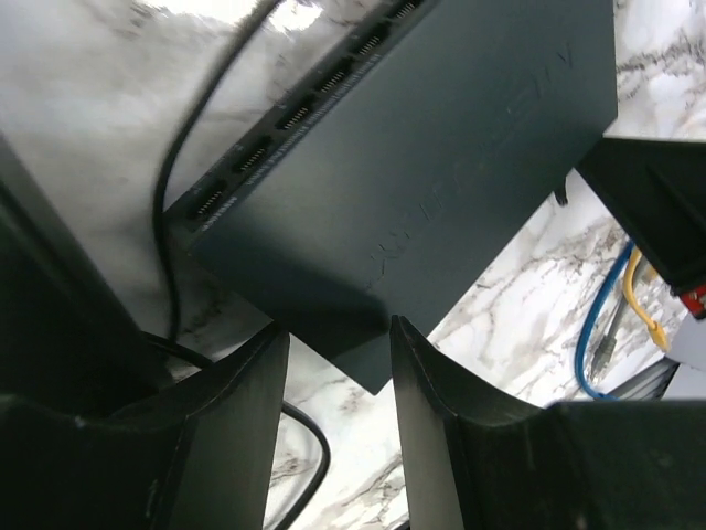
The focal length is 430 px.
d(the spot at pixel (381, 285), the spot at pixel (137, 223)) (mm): 74
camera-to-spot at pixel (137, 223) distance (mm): 114
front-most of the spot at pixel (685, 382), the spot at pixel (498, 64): spot at pixel (498, 64)
